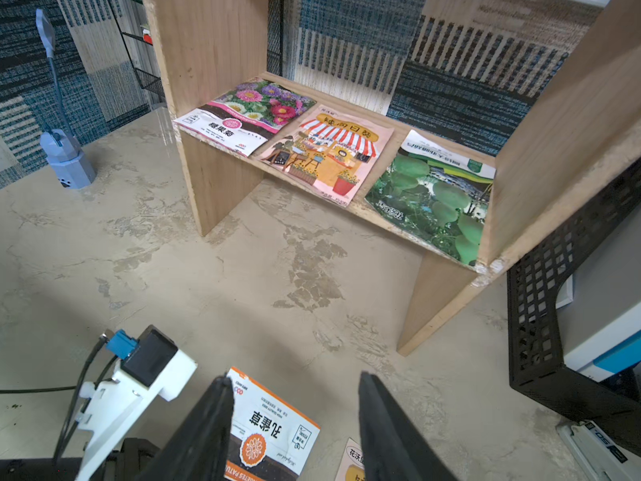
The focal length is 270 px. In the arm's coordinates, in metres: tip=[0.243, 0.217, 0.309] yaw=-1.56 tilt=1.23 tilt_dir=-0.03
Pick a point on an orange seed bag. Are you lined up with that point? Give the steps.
Orange seed bag: pixel (269, 429)
Going straight down, the gripper lands at: (271, 467)
Error right in the picture ≈ -0.004 m
Error up in the picture ≈ 0.025 m
Picture right, in the arm's axes = (cos(yaw), sin(yaw)) = (cos(-1.56), sin(-1.56)) = (0.011, -1.000)
Picture up, in the arm's axes = (-sin(yaw), cos(yaw)) = (1.000, 0.011)
Move = error right * picture right + error up * picture up = -0.004 * (0.011, -1.000) + 0.025 * (1.000, 0.011) = (0.025, 0.004) m
Goal = tip + move = (0.243, 0.217) + (0.025, 0.004) = (0.268, 0.221) m
Length of the move = sqrt(0.025^2 + 0.004^2) = 0.025 m
Lined up (within 0.02 m)? 0.025 >= 0.02, so no
